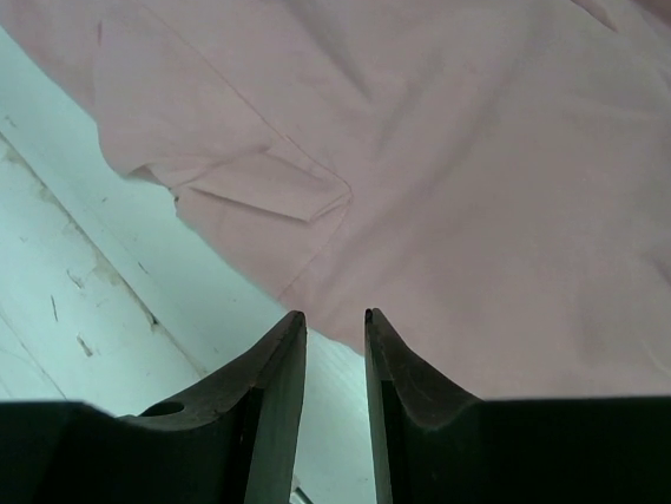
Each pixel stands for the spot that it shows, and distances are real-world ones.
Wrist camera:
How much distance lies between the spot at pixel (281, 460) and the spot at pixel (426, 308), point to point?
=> 7 in
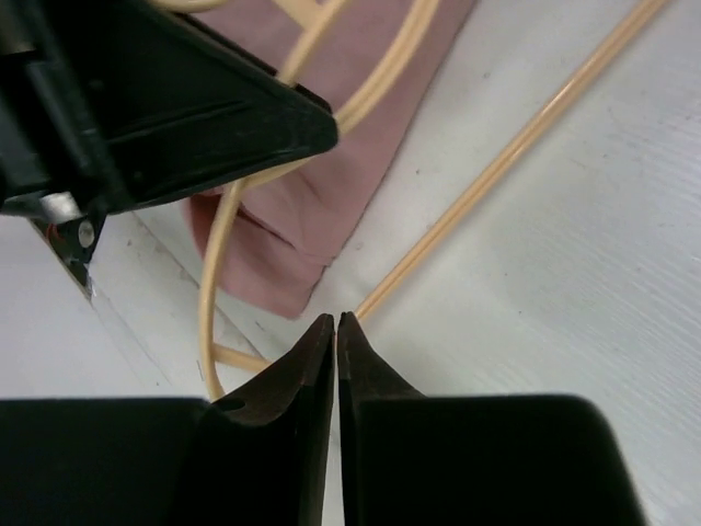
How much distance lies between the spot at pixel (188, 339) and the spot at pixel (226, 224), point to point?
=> 9 in
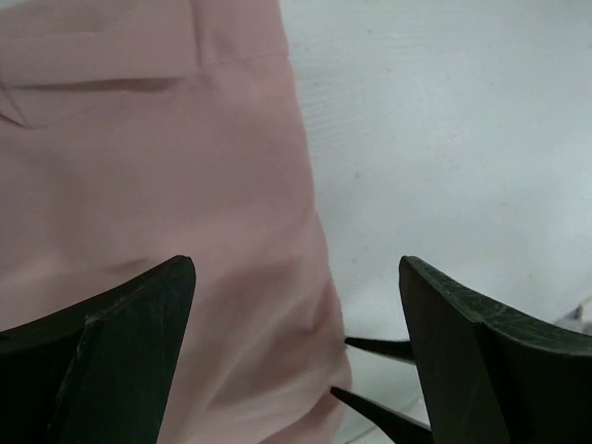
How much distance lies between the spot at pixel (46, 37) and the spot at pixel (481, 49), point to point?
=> 11 in
